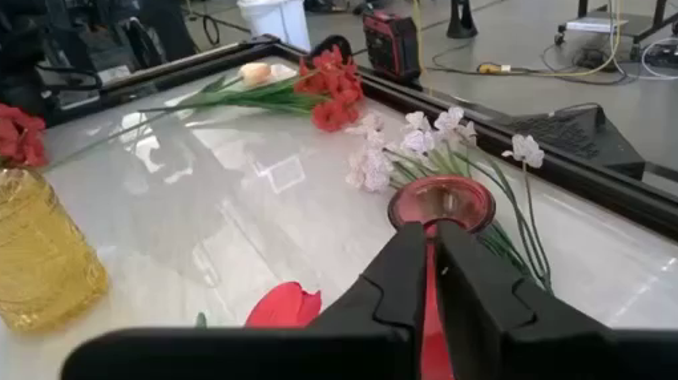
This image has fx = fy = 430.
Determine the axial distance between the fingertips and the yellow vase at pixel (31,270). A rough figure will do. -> 13 centimeters.
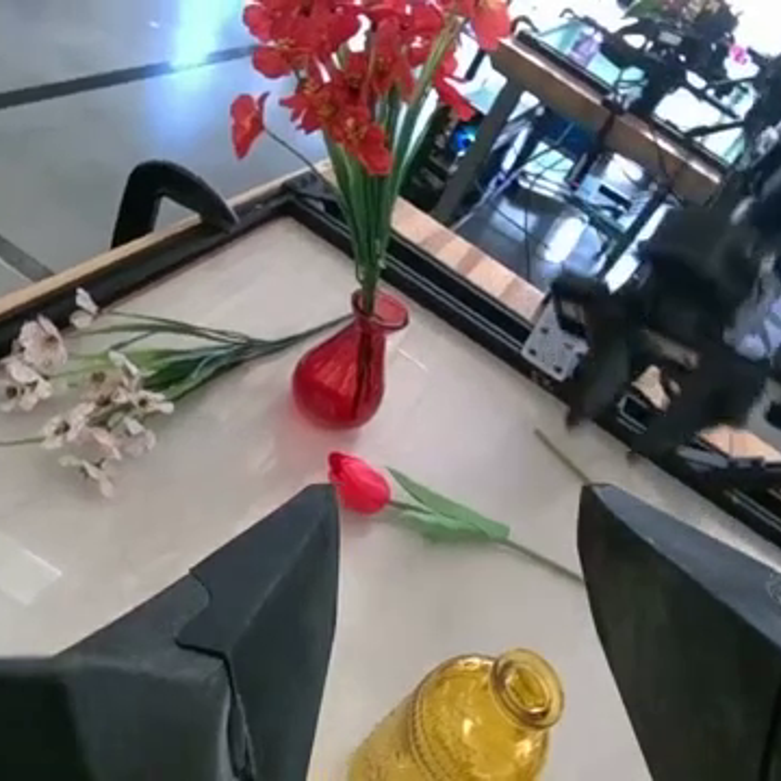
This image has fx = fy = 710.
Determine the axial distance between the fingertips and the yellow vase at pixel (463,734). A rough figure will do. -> 13 centimeters.
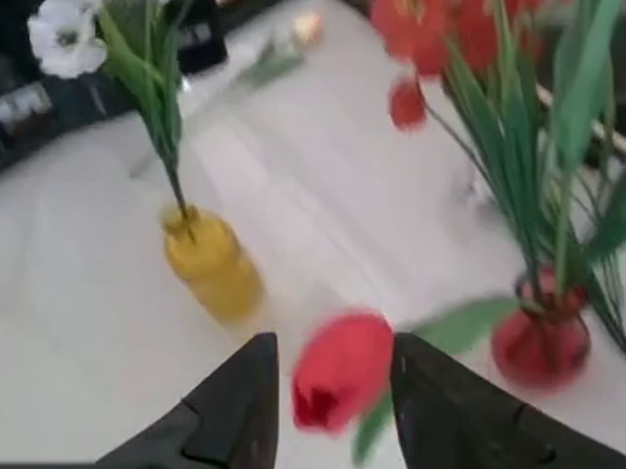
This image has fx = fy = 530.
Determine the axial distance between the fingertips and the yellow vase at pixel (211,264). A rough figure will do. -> 33 centimeters.
